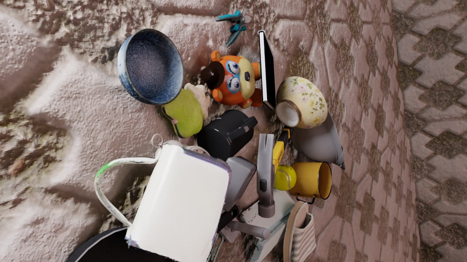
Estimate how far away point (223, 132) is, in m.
0.601
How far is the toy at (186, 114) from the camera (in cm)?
60.6
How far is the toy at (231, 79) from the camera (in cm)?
68.4
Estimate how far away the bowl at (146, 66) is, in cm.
51.8
